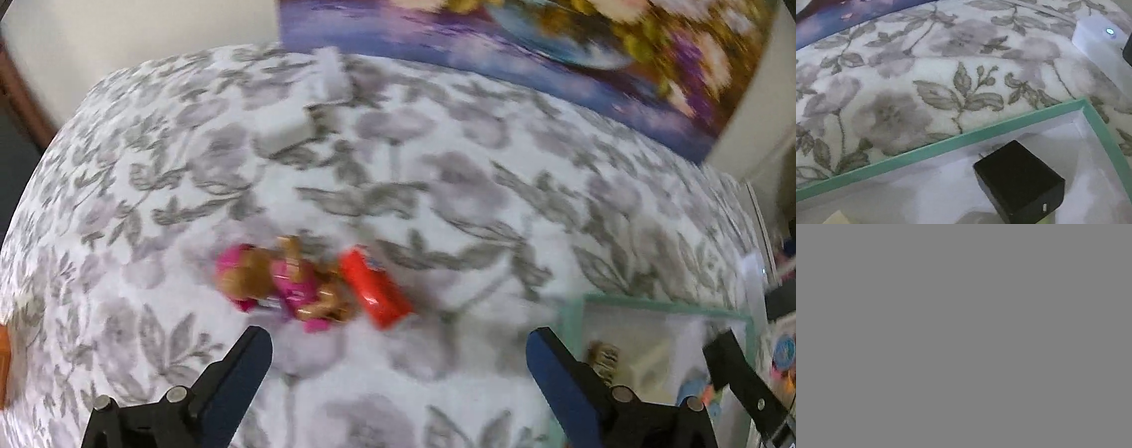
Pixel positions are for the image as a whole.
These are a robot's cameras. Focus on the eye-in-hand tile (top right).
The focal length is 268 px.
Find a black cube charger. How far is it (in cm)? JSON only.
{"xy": [1021, 189], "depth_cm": 15.6}
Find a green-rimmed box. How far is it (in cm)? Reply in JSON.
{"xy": [1111, 146], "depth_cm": 17.2}
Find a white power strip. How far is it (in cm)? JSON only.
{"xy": [1101, 44], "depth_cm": 21.9}
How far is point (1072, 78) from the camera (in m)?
0.233
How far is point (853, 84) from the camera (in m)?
0.264
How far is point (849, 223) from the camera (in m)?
0.168
